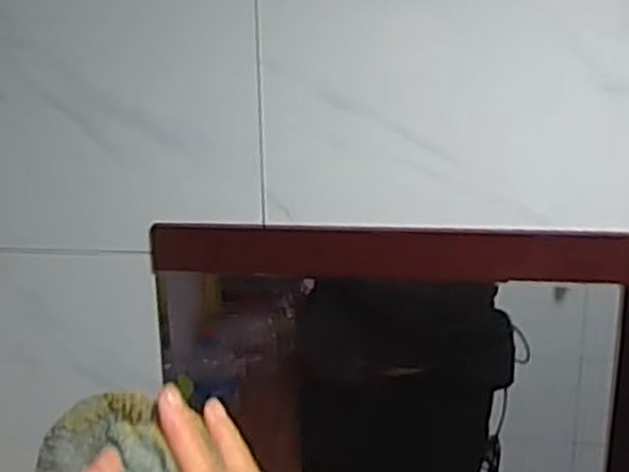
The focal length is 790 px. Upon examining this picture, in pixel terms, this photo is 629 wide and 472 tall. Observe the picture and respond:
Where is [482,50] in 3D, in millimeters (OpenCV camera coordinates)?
(155, -175, 756)

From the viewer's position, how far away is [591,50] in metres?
0.731

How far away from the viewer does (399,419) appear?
5.214 ft

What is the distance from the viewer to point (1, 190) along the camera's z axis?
0.941 m

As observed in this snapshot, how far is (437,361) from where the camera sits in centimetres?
155.4

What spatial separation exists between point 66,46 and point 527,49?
445mm

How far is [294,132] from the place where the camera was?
2.593ft

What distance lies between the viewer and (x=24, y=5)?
76.3 cm

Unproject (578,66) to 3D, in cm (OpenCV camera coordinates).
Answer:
(23.7, -15.4, 73.9)

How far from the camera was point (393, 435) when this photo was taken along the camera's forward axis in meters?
1.601

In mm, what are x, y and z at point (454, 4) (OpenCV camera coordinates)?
(127, -216, 746)

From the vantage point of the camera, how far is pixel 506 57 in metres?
0.753

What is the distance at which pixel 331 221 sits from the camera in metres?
0.818
